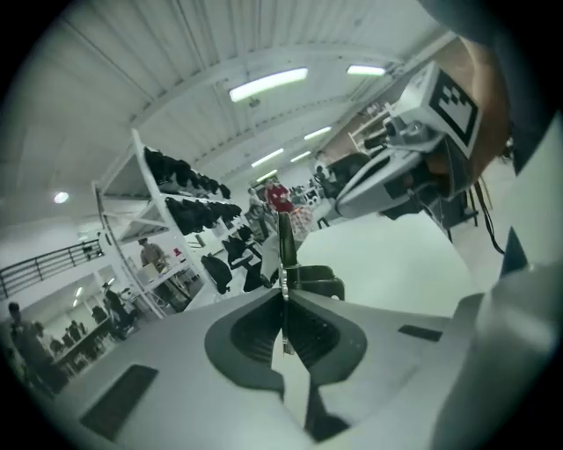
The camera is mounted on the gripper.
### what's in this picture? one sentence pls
A fisheye wrist-camera view of a gripper's dark jaws over a pale surface, inside a large workshop-like hall with shelves and people in the background.

### In terms of depth, which comes first from the camera: the strip @ (285, 242) or pixel (357, 127)?
The strip @ (285, 242).

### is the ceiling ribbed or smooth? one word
Ribbed

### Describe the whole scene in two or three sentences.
A gripper with dark jaws fills the bottom of a fisheye view, with a white surface ahead and another device carrying a black and white marker at the upper right. Tall shelves holding rows of dark items stand on the left, and several people are in the background. Long bright lights run along the ceiling of the big indoor space.

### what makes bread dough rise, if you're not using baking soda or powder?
Yeast

